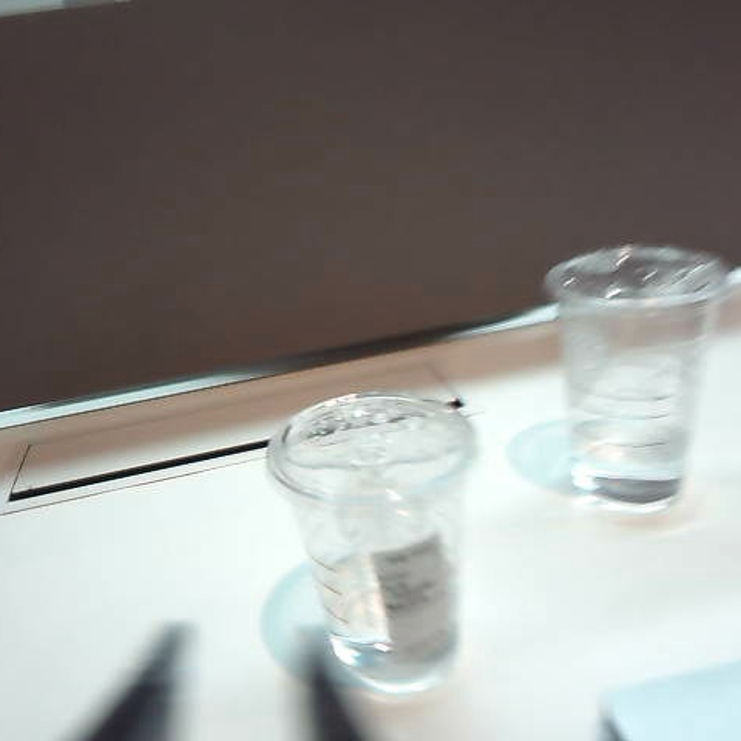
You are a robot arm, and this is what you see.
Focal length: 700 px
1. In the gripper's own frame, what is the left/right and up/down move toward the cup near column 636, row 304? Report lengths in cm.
18.0cm right, 7.2cm down
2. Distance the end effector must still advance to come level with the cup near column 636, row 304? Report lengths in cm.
28.5cm
